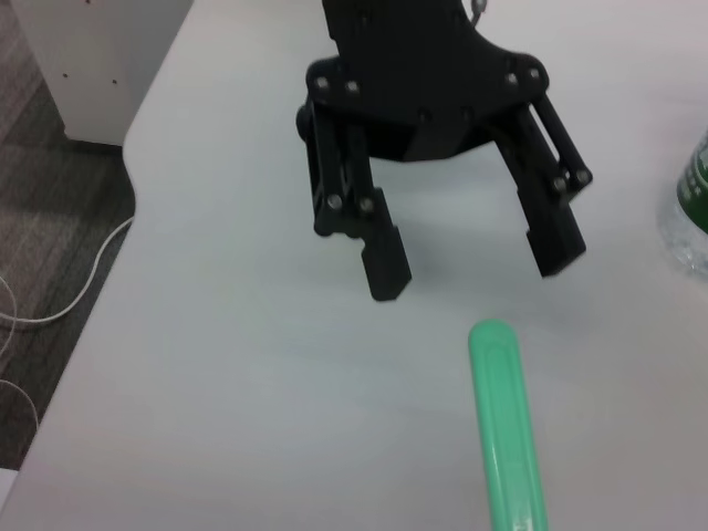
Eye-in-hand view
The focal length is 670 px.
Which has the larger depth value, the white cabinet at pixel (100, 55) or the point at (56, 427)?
The white cabinet at pixel (100, 55).

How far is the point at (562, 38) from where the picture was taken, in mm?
Maybe 437 mm.

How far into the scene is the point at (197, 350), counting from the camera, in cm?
Somewhere near 29.1 cm.

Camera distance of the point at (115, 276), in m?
Maybe 0.313 m.

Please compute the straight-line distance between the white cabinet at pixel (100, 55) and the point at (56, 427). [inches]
~42.1 in

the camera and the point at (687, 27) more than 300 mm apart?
Yes.

